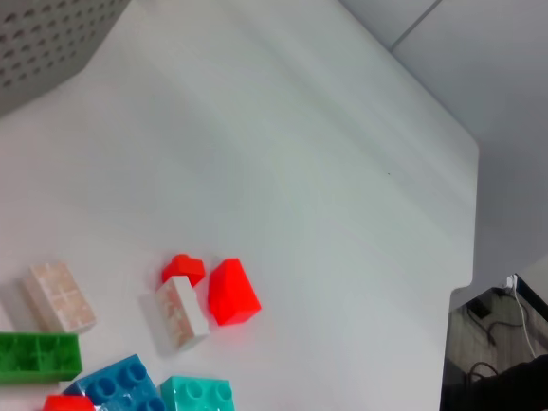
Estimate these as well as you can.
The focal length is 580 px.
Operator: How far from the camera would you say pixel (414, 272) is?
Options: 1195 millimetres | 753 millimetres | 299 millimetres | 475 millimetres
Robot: 475 millimetres
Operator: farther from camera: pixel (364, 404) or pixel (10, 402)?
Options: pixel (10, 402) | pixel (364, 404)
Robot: pixel (364, 404)
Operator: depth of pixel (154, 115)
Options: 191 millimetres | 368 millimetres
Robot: 368 millimetres
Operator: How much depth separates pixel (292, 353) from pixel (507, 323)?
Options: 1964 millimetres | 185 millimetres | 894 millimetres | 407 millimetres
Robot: 1964 millimetres
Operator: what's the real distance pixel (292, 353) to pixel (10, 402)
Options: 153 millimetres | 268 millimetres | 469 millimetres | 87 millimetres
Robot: 153 millimetres
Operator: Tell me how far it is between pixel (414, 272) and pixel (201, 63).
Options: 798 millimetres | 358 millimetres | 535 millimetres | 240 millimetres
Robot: 240 millimetres
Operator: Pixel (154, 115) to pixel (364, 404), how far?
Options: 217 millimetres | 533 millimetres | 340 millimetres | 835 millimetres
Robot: 217 millimetres
